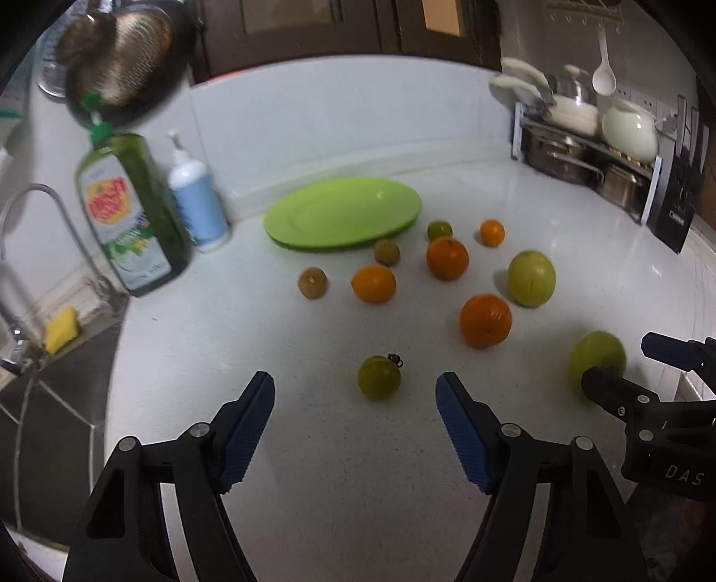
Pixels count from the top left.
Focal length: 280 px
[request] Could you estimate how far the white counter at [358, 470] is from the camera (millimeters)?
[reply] 143mm.
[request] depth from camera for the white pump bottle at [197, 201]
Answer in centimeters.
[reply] 30.3cm.
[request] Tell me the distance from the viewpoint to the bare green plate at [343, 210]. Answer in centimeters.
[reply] 38.2cm.
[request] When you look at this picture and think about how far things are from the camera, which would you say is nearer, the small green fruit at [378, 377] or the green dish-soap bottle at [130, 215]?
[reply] The small green fruit.
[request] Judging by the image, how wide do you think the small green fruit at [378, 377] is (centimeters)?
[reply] 2.8cm.
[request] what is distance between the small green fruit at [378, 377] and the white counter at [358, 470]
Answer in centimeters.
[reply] 6.0cm.
